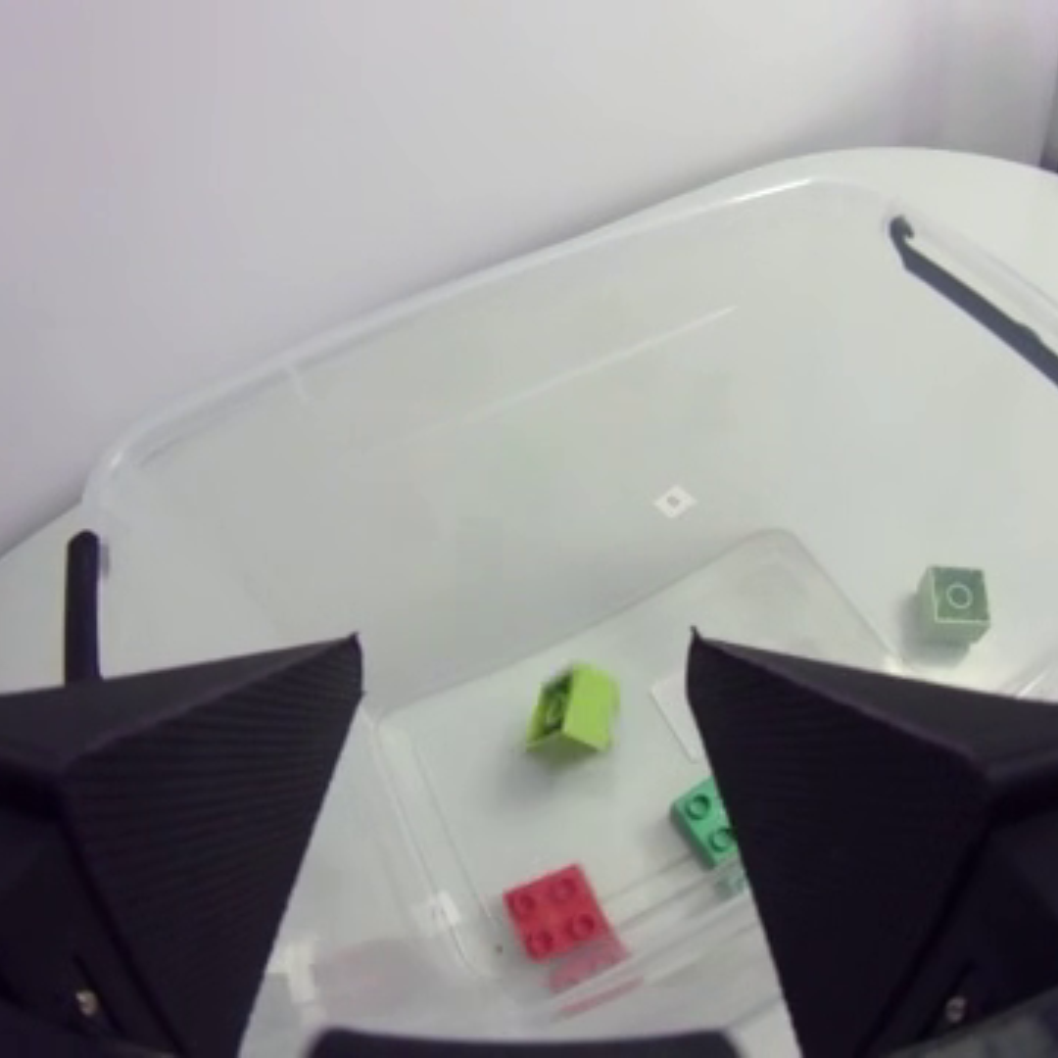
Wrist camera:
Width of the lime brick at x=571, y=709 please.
3.5 cm
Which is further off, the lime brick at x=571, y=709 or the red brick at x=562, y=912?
the lime brick
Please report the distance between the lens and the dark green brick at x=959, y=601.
26.0 cm
